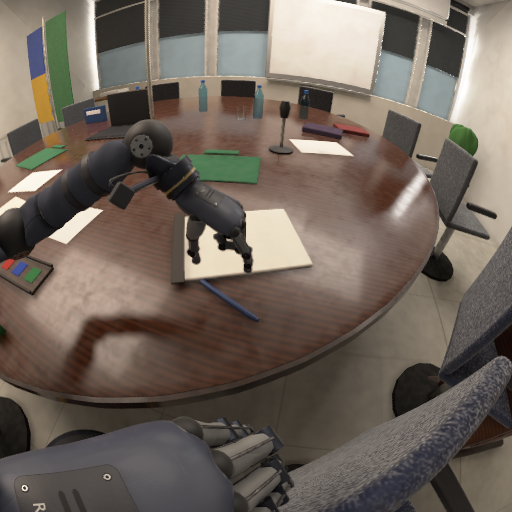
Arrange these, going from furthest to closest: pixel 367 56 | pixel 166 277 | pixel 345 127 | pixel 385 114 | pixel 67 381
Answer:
1. pixel 385 114
2. pixel 367 56
3. pixel 345 127
4. pixel 166 277
5. pixel 67 381

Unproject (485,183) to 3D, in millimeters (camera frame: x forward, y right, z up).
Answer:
(2267, 3038, 960)

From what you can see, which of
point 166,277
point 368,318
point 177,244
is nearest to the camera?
point 368,318

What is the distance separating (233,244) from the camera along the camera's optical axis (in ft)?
1.312

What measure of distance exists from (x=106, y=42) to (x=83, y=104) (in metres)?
2.599

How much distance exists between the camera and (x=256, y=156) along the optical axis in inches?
42.29

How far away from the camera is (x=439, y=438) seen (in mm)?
139

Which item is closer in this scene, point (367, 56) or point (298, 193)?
point (298, 193)

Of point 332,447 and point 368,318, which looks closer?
point 368,318

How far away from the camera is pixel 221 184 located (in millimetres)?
857

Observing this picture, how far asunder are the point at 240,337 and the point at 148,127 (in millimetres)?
371

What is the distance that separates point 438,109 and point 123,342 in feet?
15.894

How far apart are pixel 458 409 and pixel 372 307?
1.143 feet

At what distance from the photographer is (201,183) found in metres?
0.355

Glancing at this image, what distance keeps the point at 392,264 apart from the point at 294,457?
861 mm

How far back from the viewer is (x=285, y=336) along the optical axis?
0.446 meters

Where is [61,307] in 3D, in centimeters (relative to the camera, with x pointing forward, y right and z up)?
(44.4, -43.8, -11.6)

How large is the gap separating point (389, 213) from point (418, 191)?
0.362m

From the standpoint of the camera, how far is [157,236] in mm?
635

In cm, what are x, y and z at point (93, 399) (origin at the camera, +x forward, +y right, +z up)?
(32.5, -28.2, -24.9)

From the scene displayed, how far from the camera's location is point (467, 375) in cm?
57.3

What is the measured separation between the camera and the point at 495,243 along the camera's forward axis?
80.73 inches

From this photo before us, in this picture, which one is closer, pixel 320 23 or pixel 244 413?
pixel 244 413
